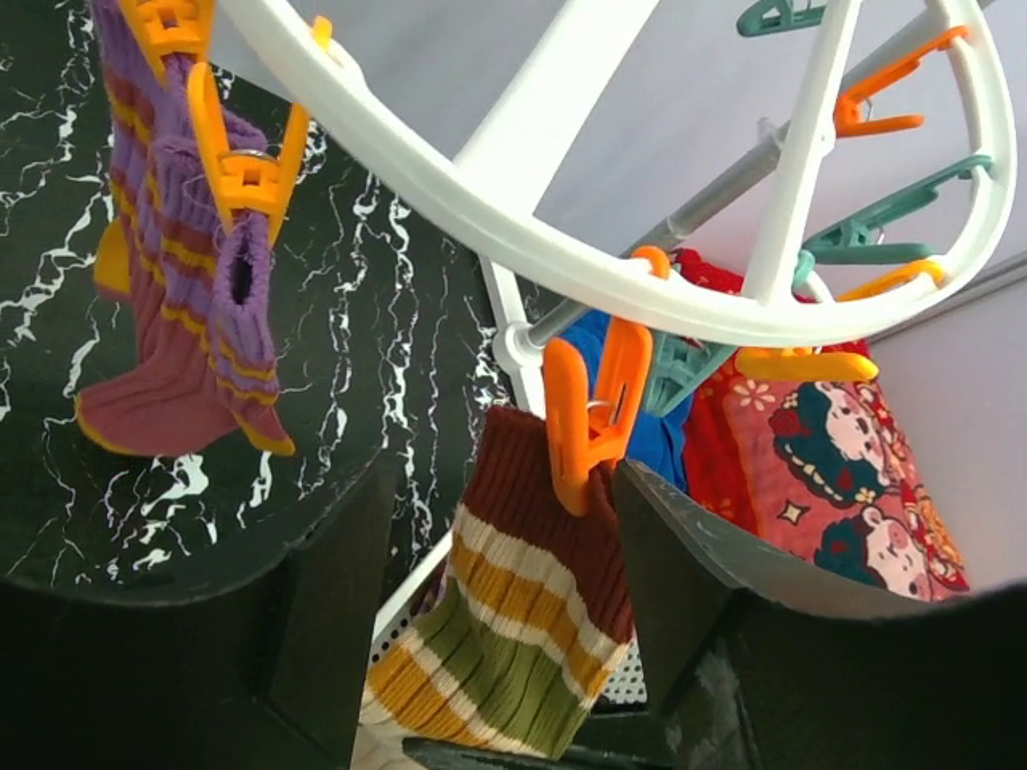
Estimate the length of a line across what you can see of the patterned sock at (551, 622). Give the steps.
Actual size ~ 6.3 cm
Opposite edges: (449, 575), (622, 655)
Size in pixels = sqrt((622 - 449)**2 + (655 - 575)**2) = 191 px
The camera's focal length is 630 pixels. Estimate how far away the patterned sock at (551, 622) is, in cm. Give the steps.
Distance from the camera = focal length * actual size / size in pixels = 630 * 6.3 / 191 = 20.8 cm
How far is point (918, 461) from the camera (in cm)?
92.2
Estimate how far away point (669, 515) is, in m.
0.10
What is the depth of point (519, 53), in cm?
60.2
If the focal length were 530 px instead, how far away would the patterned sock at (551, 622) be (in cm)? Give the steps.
Distance from the camera = focal length * actual size / size in pixels = 530 * 6.3 / 191 = 17.5 cm
